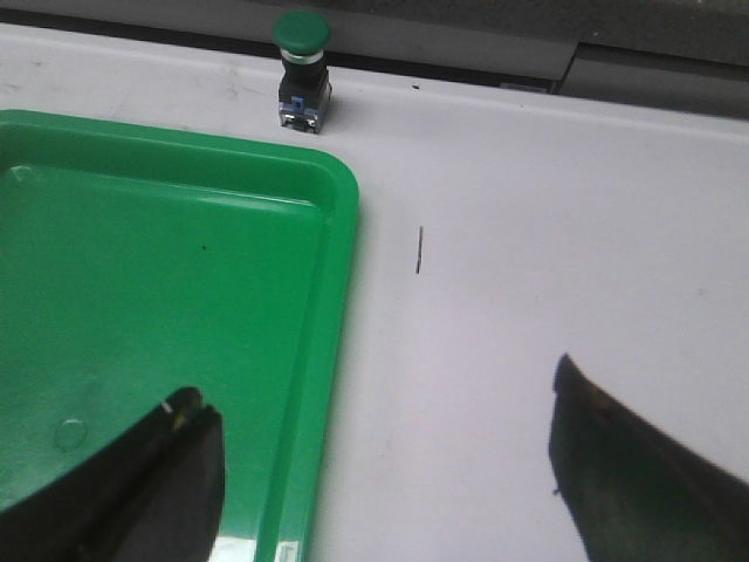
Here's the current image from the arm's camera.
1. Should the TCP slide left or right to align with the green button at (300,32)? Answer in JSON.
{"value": "left"}
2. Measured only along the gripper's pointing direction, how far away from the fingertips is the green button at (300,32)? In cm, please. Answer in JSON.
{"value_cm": 30.9}
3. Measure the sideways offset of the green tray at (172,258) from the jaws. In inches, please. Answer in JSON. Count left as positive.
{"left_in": 5.1}
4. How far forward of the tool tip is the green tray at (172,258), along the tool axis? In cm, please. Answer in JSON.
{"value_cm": 24.3}
